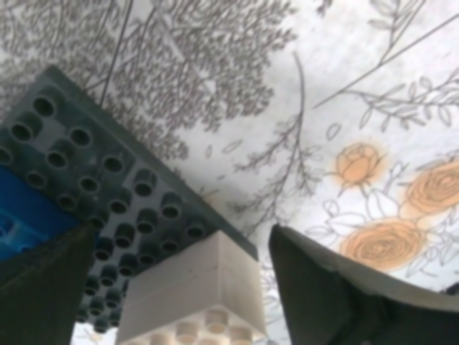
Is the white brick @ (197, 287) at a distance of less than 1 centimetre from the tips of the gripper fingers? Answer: No.
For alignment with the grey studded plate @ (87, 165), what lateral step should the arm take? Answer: Left by 3.8 centimetres.
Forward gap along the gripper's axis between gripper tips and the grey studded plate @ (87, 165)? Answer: 1.5 centimetres.
